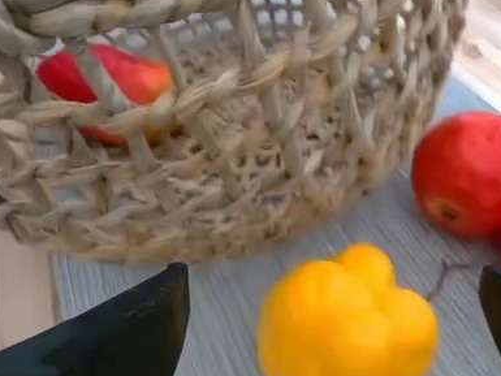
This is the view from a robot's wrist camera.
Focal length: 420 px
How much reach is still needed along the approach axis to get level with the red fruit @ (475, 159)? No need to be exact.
13 centimetres
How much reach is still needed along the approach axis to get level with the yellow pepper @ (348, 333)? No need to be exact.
4 centimetres
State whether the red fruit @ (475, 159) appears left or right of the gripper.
right
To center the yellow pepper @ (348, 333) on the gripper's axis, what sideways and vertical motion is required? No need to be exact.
1 centimetre to the right, then 4 centimetres down
